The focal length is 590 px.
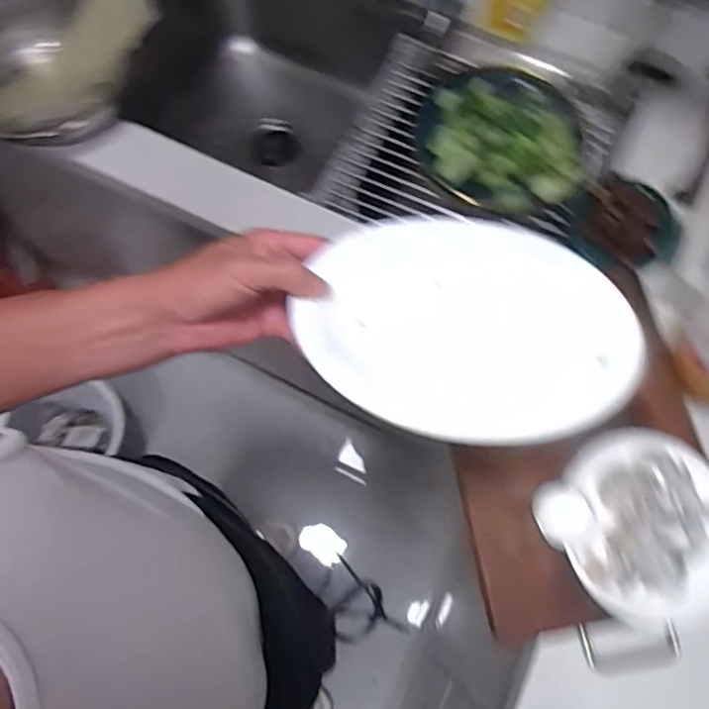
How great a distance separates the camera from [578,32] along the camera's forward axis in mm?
908

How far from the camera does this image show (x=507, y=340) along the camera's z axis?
44.9cm

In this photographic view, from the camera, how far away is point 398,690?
1.373 meters

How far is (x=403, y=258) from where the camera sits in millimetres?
471

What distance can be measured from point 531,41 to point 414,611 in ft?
4.093

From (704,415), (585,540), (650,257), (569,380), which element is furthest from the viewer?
(650,257)

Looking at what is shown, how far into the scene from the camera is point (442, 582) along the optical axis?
1459 millimetres

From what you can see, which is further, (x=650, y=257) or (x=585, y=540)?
(x=650, y=257)

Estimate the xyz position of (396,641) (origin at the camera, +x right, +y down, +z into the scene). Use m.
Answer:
(0.100, 0.681, 1.409)

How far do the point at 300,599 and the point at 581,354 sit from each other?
0.329 meters

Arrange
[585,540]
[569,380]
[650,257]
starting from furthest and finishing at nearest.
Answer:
[650,257]
[585,540]
[569,380]

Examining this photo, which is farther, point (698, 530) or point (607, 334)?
point (698, 530)

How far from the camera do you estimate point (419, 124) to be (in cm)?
89.8

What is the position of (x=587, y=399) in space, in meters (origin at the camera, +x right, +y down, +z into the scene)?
(0.166, 0.032, 0.421)

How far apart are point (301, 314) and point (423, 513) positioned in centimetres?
119.5

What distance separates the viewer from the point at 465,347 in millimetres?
450

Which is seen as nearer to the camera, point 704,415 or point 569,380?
point 569,380

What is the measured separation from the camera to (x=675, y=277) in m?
0.758

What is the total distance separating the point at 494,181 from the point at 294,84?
53.0cm

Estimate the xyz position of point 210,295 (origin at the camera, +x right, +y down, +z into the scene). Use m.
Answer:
(-0.105, -0.043, 0.430)

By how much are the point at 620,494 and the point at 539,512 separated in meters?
0.089

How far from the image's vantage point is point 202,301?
43.2cm

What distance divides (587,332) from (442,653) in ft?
3.838
